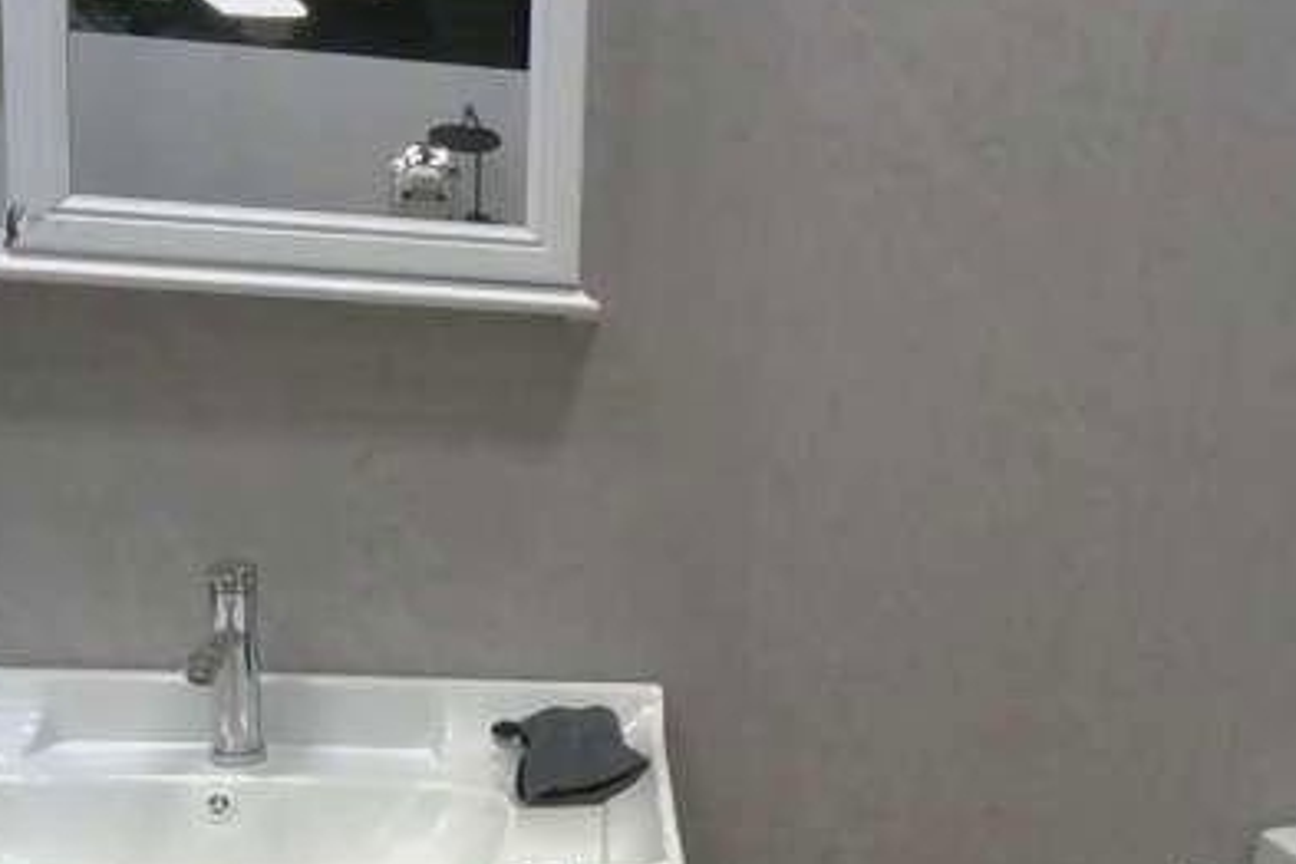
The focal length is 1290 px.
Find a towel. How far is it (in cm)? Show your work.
Pixel: (568, 753)
Edges: (513, 772), (624, 740)
Apparent size = √((624 − 513)² + (772 − 740)²) = 116 px
Real size ≈ 10.5 cm
Distance from the camera = focal length × real size ÷ apparent size = 1290 × 10.5 ÷ 116 = 116.8 cm
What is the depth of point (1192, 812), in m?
1.469
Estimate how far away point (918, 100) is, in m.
1.307
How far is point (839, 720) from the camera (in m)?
1.390
